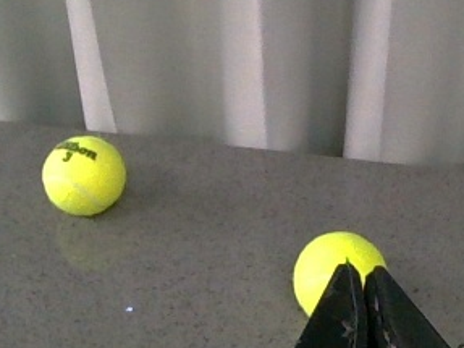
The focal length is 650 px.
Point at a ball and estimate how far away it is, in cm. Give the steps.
Pixel: (84, 170)
Opposite edges: (42, 176), (125, 176)
Apparent span = 125 - 42 = 83 px
Physical span ≈ 6.7 cm
Distance from the camera = focal length * physical span / apparent span = 650 * 6.7 / 83 = 52.5 cm
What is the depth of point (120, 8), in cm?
61.0
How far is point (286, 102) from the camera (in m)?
0.642
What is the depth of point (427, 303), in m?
0.492
